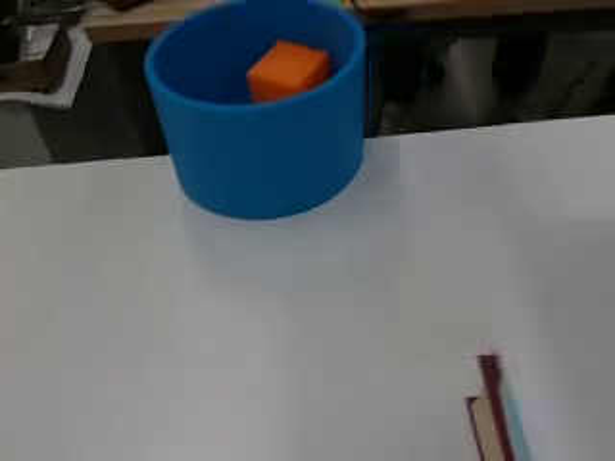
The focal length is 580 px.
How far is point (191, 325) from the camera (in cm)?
39.0
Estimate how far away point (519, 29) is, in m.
0.933
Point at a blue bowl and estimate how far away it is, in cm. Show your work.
Pixel: (264, 145)
Endpoints: (156, 109), (364, 109)
Span in the image = 364 - 156 = 208 px
Real span ~ 15.3 cm
Distance from the camera = focal length * real span / span in the image = 580 * 15.3 / 208 = 42.7 cm
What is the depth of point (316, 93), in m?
0.392
